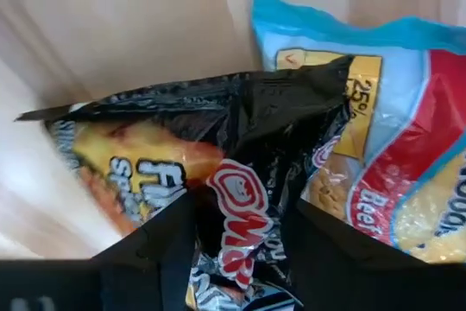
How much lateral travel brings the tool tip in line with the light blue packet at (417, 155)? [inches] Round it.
It comes to 2 in right.
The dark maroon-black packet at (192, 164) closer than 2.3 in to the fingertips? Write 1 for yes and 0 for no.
1
